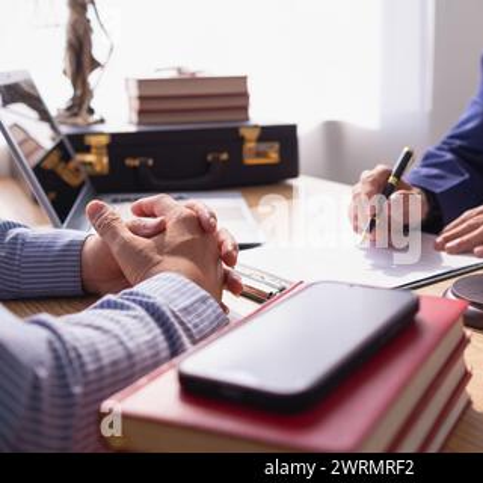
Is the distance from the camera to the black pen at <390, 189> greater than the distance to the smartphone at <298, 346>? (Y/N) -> Y
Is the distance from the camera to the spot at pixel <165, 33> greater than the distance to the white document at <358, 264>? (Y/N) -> Y
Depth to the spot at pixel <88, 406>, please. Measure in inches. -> approx. 26.5 in
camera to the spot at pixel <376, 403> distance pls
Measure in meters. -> approx. 0.622 m
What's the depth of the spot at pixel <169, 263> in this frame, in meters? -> approx. 0.855 m
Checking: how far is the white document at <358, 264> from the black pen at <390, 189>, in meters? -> approx. 0.162 m
